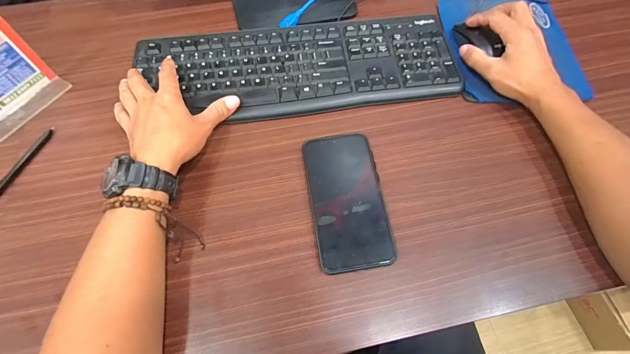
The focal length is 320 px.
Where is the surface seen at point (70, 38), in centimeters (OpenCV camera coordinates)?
(-36.3, -20.6, 49.1)

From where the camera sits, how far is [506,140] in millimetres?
409

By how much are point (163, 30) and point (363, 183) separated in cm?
40.7

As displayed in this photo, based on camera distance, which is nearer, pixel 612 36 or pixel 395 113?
pixel 395 113

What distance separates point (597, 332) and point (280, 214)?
3.769ft

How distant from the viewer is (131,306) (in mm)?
265

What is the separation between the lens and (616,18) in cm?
51.3

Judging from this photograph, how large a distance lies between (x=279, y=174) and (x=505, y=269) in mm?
267

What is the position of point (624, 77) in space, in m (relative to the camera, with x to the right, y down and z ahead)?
(0.447, -0.143, 0.468)

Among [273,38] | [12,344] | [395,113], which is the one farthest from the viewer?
[273,38]

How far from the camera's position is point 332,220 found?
348mm

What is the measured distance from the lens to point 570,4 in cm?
53.2

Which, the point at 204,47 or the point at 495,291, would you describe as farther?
the point at 204,47

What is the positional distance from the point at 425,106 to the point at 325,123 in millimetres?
138

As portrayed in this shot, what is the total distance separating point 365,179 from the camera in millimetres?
366

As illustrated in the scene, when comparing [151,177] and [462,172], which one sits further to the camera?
[462,172]

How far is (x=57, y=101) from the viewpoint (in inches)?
17.56

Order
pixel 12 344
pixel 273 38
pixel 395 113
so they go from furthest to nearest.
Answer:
pixel 273 38 > pixel 395 113 > pixel 12 344

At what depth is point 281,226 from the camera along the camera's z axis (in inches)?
14.07

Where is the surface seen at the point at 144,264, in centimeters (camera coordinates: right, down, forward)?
(-15.0, 7.7, 28.4)

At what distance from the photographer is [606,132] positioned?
1.118 ft

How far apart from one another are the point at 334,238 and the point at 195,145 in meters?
0.18

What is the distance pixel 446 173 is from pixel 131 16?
53.4 centimetres
